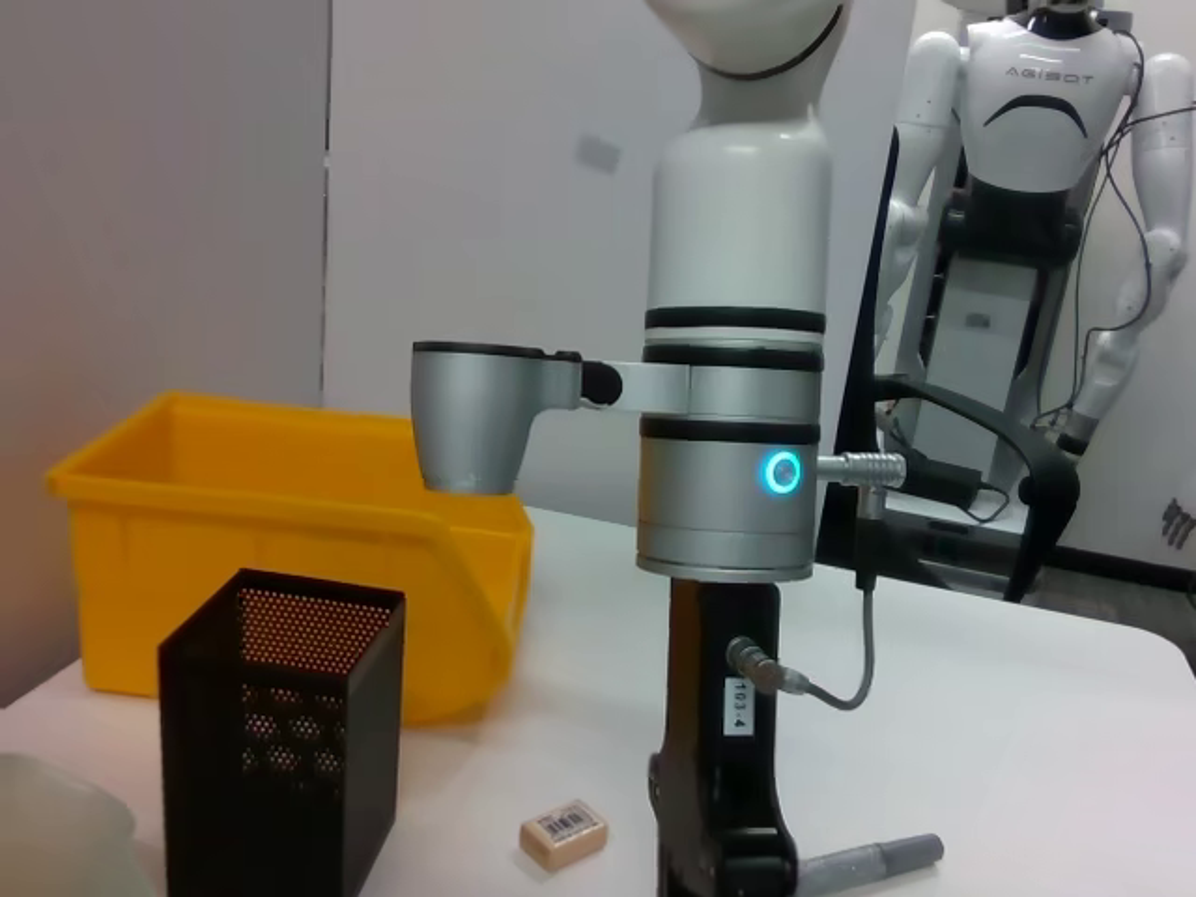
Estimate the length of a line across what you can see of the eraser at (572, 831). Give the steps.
Physical size: about 3.5 cm
Opposite edges: (528, 853), (601, 817)
Apparent size = sqrt((601 - 528)^2 + (853 - 817)^2) = 81 px
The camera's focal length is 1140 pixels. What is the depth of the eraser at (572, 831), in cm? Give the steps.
Distance from the camera = focal length * physical size / apparent size = 1140 * 3.5 / 81 = 49.3 cm
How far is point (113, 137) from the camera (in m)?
0.60
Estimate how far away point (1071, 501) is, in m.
1.30
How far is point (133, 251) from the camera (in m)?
0.64
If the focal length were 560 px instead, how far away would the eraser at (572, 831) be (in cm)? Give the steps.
Distance from the camera = focal length * physical size / apparent size = 560 * 3.5 / 81 = 24.2 cm
